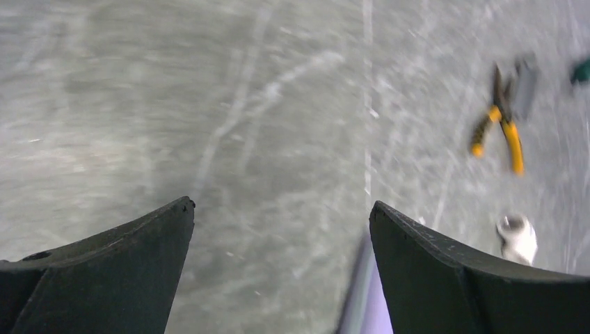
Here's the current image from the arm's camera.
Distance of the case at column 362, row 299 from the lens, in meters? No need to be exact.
Approx. 0.31 meters.
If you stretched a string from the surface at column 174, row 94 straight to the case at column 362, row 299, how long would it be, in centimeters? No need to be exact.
Approx. 27 centimeters.
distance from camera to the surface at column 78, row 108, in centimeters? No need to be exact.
Approx. 21 centimeters.
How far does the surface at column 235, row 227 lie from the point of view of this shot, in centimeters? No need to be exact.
Approx. 25 centimeters.
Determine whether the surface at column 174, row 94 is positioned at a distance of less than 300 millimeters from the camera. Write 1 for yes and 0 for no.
1
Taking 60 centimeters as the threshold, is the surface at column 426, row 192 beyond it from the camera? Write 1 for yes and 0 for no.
0
